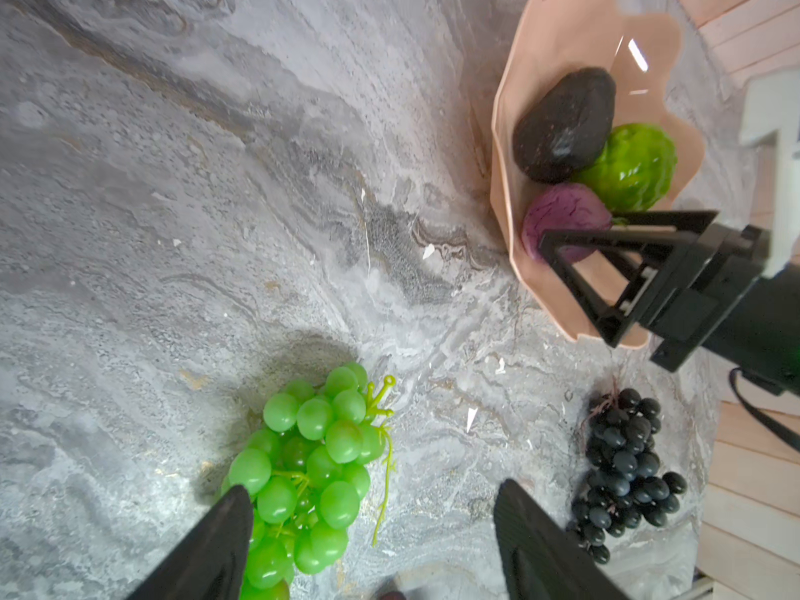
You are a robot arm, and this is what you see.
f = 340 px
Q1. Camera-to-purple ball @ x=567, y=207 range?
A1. 239 millimeters

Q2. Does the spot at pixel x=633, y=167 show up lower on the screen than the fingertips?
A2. no

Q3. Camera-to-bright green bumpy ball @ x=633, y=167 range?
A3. 247 millimeters

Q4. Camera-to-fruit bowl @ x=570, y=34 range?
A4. 249 millimeters

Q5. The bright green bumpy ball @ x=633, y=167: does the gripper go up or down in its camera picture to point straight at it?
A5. up

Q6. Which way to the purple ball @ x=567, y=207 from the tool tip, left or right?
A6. right

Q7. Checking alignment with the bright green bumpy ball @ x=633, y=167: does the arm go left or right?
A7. right

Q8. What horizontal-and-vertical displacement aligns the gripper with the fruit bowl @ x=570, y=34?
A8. 150 millimeters to the right, then 146 millimeters up

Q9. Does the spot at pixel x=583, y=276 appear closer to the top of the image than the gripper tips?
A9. yes

